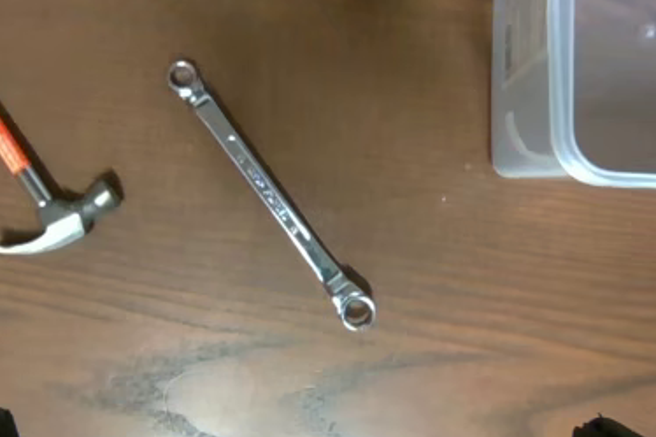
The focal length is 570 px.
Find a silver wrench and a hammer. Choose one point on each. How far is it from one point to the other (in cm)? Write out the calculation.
Silver wrench: pixel (351, 300), depth ≈ 29.7 cm
Hammer: pixel (67, 216), depth ≈ 28.5 cm
Offset in the image plane ≈ 15.0 cm
Depth offset = 29.7 − 28.5 = 1.2 cm
Total distance = √(offset in the image plane² + depth offset²) = √(15.0² + 1.2²) = 15.0 cm
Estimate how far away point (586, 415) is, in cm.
30.6
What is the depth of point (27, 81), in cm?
29.2
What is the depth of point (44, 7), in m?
0.29
